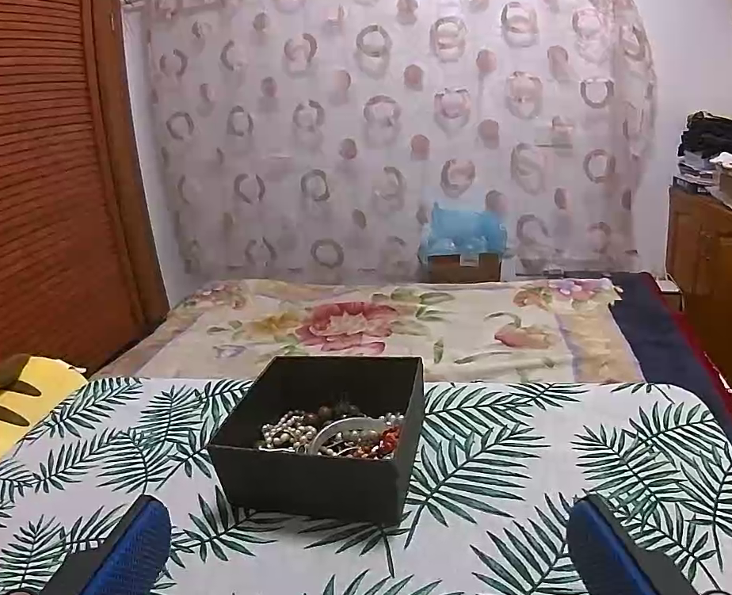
[request] How far from pixel (121,0) is pixel (97,9)? Report lengths in centimeters.
[reply] approx. 113 centimetres
[request] How far from pixel (365,260) is pixel (362,257)? Report lengths in centimeters.
[reply] approx. 2 centimetres
[request] How far from pixel (610,210) is pixel (597,438)? Report lengths in centimeters.
[reply] approx. 193 centimetres
[request] Depth of pixel (362,257) from the viewer? Report lengths in centimeters.
[reply] approx. 227 centimetres
[request] Determine whether pixel (610,210) or pixel (365,260) is closer to the camera.
[reply] pixel (610,210)
